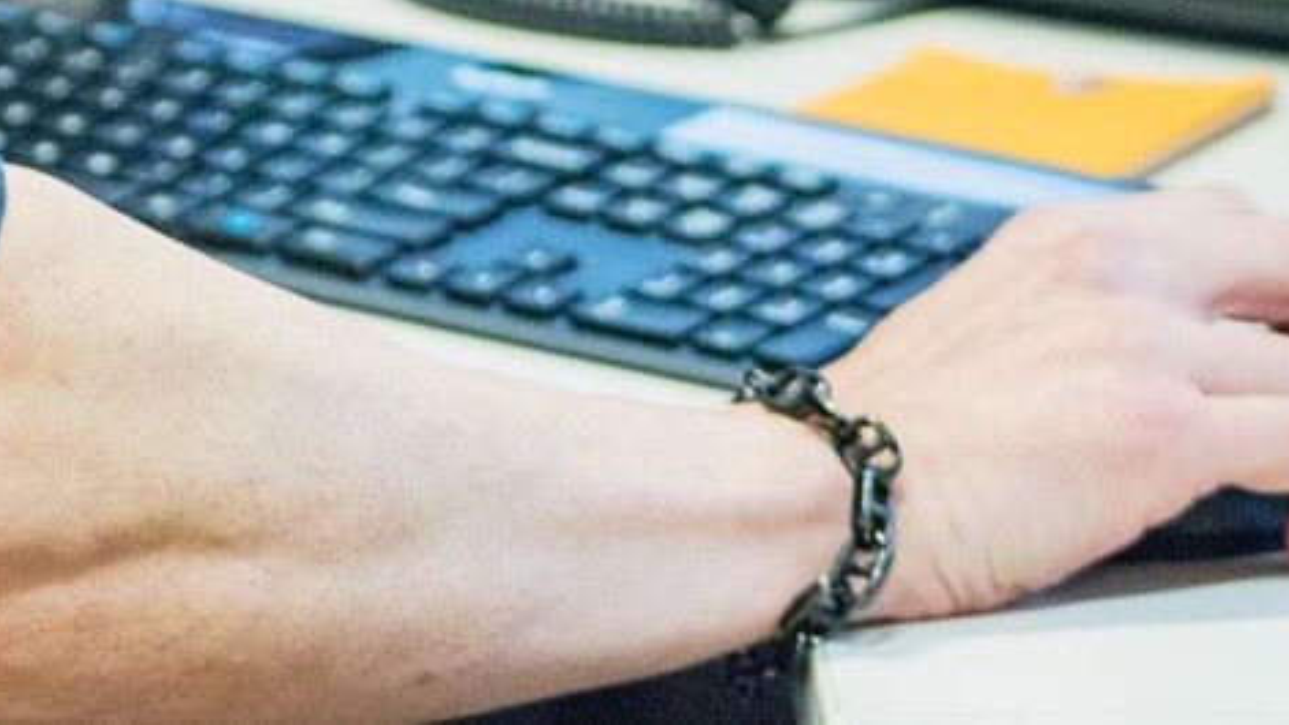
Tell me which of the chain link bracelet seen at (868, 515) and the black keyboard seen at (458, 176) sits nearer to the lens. chain link bracelet
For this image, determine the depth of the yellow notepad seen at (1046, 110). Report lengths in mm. 1508
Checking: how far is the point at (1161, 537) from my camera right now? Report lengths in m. 1.233
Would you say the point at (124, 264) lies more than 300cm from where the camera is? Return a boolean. False
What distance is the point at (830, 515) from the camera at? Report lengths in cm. 122.2
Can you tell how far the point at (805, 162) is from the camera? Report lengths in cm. 140.7
